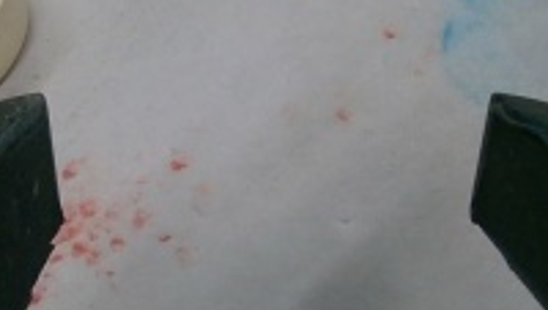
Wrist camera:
Check whether the distance from the camera to the spot at [141, 1] exceeds 0.1 m. True or false? -> True.
I'm wondering how far the spot at [305, 303] is from the spot at [420, 108]. Round it. -> roughly 0.06 m
depth check: the spot at [489, 133] vs the spot at [341, 26], which is farther -> That would be the spot at [341, 26].
Pick the farther one: the spot at [261, 108] or the spot at [305, 303]. -> The spot at [261, 108], by depth.
Taking 0.1 m as the threshold, is the spot at [4, 264] beyond it from the camera? True or false? -> False.
Is the spot at [420, 108] more than 0.08 m from where the picture was taken? True or false? -> True.
